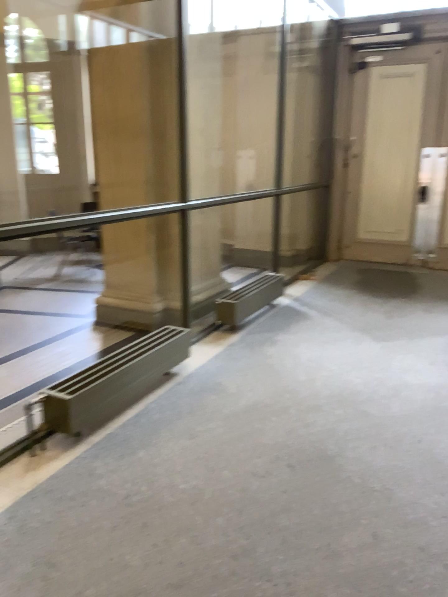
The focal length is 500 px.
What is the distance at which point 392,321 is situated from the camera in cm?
466

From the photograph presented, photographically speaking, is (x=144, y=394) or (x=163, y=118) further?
(x=163, y=118)

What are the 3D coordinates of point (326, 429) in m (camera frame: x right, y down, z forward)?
(0.57, 0.75, 2.82)

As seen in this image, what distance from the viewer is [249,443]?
2.68m

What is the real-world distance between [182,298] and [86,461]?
2313mm

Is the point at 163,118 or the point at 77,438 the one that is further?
the point at 163,118

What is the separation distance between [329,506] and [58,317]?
341cm

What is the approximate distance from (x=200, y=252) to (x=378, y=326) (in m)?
1.82

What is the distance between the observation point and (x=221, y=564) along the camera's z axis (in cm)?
188

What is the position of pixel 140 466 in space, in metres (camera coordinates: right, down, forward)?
(-0.42, 0.84, 2.48)

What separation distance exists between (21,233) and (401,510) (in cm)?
218

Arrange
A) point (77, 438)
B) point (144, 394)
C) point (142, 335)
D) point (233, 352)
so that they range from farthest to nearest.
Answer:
point (233, 352), point (142, 335), point (144, 394), point (77, 438)

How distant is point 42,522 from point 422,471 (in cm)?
177

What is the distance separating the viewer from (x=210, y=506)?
7.21 ft

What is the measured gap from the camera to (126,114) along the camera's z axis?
13.7ft

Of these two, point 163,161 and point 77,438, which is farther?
point 163,161

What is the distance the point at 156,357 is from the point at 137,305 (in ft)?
4.80

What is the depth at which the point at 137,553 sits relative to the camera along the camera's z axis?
1.93 meters

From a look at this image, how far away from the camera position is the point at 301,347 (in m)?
4.07

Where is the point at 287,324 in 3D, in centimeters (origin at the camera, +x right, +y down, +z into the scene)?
(57, 25, 463)

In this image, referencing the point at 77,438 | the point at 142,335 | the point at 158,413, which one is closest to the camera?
the point at 77,438

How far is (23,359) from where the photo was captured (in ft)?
12.7

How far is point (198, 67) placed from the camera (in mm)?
4500
